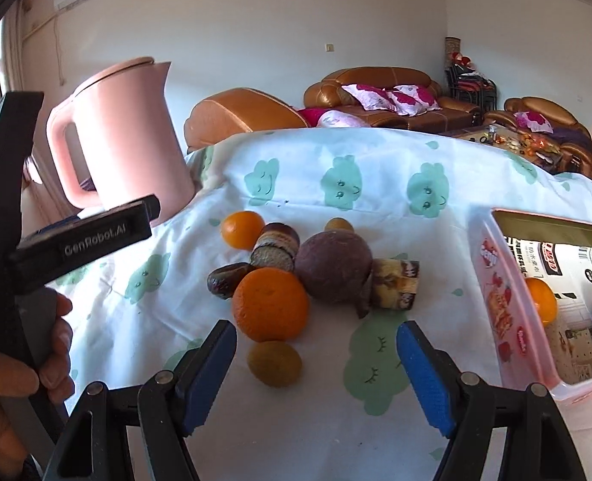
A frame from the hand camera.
Where in the image can you see a dark date-like fruit?
[227, 280]

Need to know the nearer one: point [126, 175] or the small yellow-green fruit at [275, 363].
The small yellow-green fruit at [275, 363].

quick check: the pink box or point [162, 259] closer to cam?
The pink box.

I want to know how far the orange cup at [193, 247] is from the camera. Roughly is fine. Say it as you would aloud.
No orange cup in this image.

Does the photo show a purple round fruit?
Yes.

